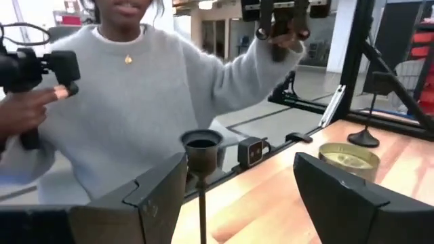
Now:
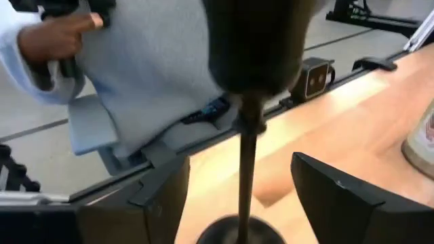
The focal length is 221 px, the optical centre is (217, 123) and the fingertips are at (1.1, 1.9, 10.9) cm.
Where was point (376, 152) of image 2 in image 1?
[295, 201]
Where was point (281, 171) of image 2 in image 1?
[234, 218]
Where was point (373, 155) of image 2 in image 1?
[293, 204]
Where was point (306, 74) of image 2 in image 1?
[247, 149]
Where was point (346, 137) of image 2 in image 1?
[276, 193]
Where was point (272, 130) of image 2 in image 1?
[225, 190]
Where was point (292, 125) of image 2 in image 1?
[240, 185]
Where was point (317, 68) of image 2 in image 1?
[254, 145]
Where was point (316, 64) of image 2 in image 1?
[253, 142]
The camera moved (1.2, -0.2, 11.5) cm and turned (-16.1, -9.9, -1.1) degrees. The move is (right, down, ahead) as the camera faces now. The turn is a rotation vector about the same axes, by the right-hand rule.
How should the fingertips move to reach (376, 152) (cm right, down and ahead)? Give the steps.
In image 1: (295, 201)
Lens distortion: small
Corrected for the turn = (295, 201) rotated by (16.1, 9.9, 1.1) degrees = (334, 141)
Shift in x = 334 - 376 = -42 px
Pixels from centre = 334 - 217 = 117 px
Depth = (focal length × move right - pixels from centre × move ahead) / shift = (221 × 1.2 - 117 × 11.5) / (-42) = (265.2 - 1345.5) / (-42) = -1080.3 / (-42) = 25.7 cm
Right of the camera ≈ 18.7 cm
Down from the camera ≈ 3.4 cm
Offset = (right, down, depth) - fingertips = (18.7, 3.4, 25.7) - (1.1, 1.9, 10.9) = (17.6, 1.5, 14.8) cm
Between the fingers? no
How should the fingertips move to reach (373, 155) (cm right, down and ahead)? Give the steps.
In image 1: (293, 204)
Lens distortion: small
Corrected for the turn = (293, 204) rotated by (16.1, 9.9, 1.1) degrees = (331, 144)
Shift in x = 331 - 373 = -42 px
Pixels from centre = 331 - 217 = 114 px
Depth = (focal length × move right - pixels from centre × move ahead) / shift = (221 × 1.2 - 114 × 11.5) / (-42) = (265.2 - 1311) / (-42) = -1045.8 / (-42) = 24.9 cm
Right of the camera ≈ 17.8 cm
Down from the camera ≈ 3.6 cm
Offset = (right, down, depth) - fingertips = (17.8, 3.6, 24.9) - (1.1, 1.9, 10.9) = (16.7, 1.7, 14.0) cm
Between the fingers? no
